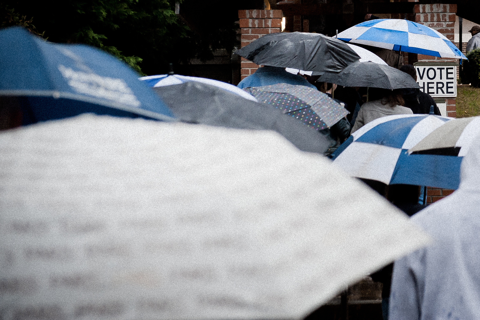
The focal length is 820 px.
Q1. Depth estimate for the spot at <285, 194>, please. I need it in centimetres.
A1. ~317.3 centimetres

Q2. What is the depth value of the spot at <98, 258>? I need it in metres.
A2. ~3.024 metres

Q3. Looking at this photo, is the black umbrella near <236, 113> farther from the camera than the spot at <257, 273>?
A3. yep

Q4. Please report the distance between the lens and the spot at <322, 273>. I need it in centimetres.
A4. ~305.3 centimetres

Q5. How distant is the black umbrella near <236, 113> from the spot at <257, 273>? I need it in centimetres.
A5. ~173.8 centimetres

